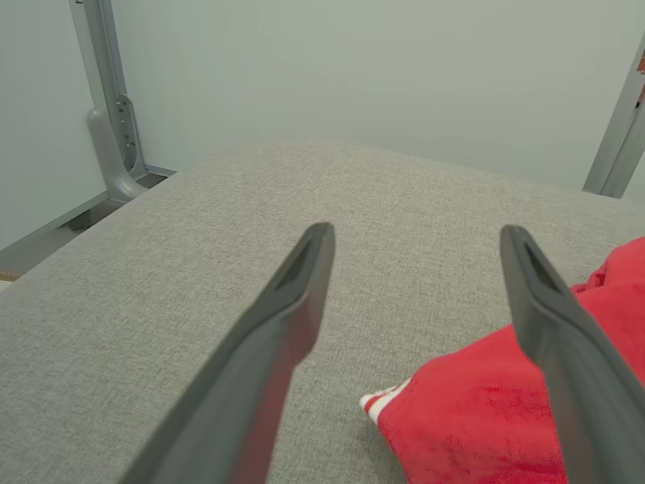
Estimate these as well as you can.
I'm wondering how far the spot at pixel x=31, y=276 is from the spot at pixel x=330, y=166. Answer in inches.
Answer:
Roughly 10.2 inches
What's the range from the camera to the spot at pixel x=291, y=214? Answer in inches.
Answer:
Roughly 13.9 inches
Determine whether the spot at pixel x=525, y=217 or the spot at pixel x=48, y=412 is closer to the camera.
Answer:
The spot at pixel x=48, y=412
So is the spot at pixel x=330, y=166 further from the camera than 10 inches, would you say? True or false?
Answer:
True
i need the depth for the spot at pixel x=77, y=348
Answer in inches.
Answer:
Roughly 10.1 inches
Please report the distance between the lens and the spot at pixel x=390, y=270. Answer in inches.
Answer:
Roughly 11.6 inches
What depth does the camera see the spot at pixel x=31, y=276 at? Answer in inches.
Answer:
Roughly 12.8 inches
